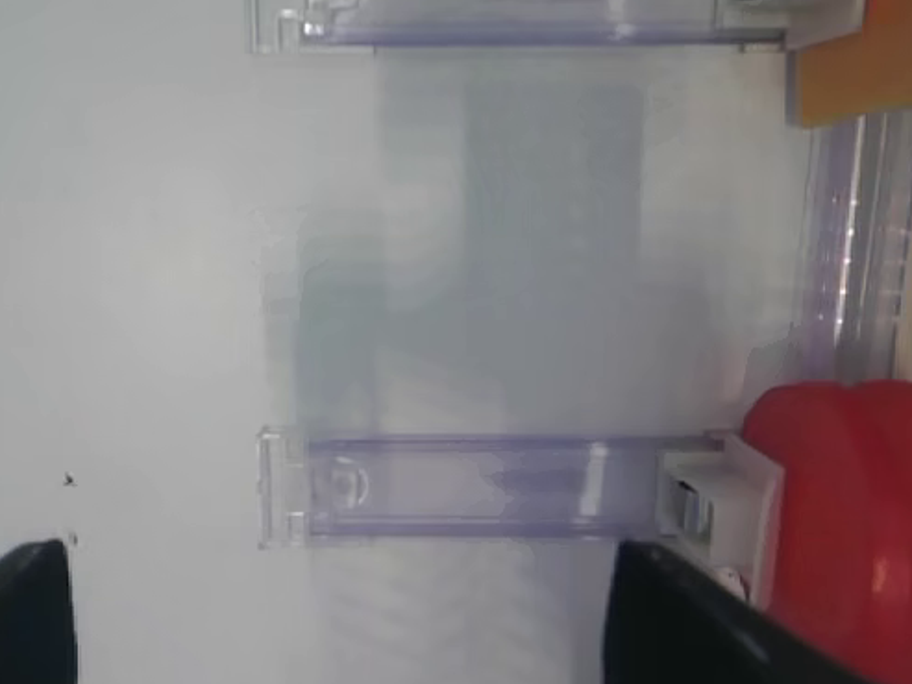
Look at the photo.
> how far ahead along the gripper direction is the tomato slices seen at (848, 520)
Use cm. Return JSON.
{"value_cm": 8.3}
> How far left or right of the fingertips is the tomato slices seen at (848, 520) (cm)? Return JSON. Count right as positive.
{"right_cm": 12.2}
